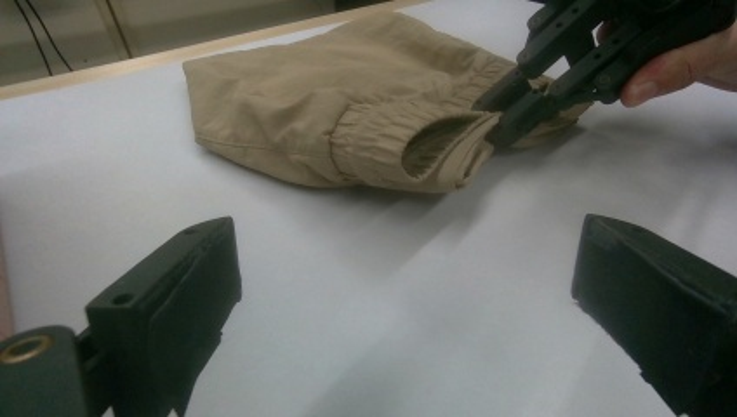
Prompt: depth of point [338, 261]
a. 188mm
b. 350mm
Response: a. 188mm

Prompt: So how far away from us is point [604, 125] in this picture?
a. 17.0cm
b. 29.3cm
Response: b. 29.3cm

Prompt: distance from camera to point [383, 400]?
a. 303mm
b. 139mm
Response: b. 139mm

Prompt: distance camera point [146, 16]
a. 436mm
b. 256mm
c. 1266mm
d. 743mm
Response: c. 1266mm

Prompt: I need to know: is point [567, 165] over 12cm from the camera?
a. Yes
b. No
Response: a. Yes

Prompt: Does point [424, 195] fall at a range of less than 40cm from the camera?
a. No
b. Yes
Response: b. Yes

